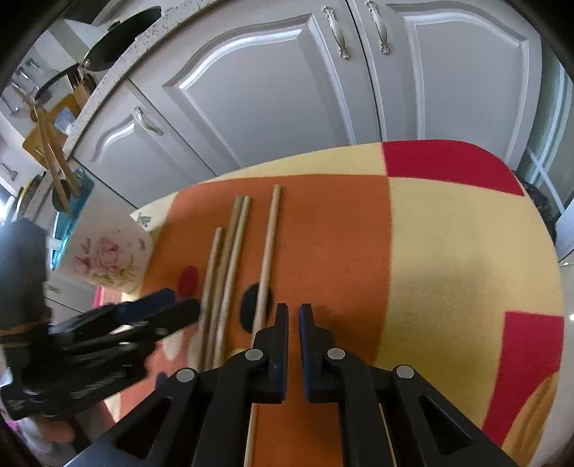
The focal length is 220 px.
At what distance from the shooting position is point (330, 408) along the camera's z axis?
10.7 centimetres

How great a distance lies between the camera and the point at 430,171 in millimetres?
142

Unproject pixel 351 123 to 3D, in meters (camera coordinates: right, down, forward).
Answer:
(0.129, -0.273, 0.388)

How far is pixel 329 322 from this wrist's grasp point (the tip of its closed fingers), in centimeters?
2.4

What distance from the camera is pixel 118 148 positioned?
17.51 inches

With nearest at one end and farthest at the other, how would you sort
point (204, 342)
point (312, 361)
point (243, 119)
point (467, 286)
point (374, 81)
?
point (312, 361) → point (467, 286) → point (204, 342) → point (374, 81) → point (243, 119)

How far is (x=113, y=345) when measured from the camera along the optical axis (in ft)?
0.284

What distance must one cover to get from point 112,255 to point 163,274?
67 millimetres

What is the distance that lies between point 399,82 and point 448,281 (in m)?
0.385

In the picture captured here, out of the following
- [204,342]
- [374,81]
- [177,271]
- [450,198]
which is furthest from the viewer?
[374,81]

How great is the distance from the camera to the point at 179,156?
50.2 centimetres

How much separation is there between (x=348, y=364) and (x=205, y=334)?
126mm

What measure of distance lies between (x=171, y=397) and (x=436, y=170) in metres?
0.212

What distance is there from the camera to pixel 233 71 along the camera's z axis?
0.963 ft

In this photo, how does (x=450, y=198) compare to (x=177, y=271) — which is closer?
(x=450, y=198)

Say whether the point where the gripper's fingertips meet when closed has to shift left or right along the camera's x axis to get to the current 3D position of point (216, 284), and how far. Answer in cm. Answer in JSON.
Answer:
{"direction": "left", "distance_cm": 6.1}

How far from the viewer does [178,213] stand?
0.248 metres

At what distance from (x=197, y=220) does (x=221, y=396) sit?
202 mm

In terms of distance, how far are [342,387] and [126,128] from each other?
2.173 feet

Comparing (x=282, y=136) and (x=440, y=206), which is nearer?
(x=440, y=206)

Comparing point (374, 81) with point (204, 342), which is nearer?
point (204, 342)

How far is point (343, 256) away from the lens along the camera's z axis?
0.474ft

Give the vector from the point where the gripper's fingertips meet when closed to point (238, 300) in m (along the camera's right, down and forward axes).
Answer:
(-0.039, -0.002, 0.033)

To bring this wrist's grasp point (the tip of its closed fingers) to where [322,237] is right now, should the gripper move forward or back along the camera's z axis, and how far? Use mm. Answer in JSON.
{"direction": "forward", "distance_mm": 28}

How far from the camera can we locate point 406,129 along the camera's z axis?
37.1 cm

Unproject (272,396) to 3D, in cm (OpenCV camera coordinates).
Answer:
(-0.6, 4.9, 6.5)

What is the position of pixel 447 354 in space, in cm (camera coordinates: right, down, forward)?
(9.1, 5.7, 9.3)
